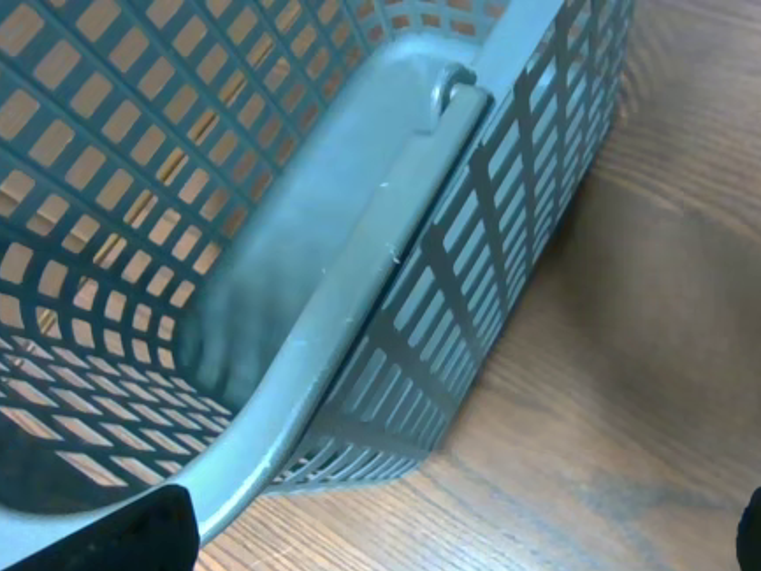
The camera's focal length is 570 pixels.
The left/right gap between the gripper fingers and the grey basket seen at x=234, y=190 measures 178 mm to the left.
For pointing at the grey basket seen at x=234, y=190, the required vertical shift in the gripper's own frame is down.
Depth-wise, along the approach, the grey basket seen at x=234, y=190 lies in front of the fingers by 370 mm.
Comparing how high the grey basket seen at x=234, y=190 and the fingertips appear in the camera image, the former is higher.
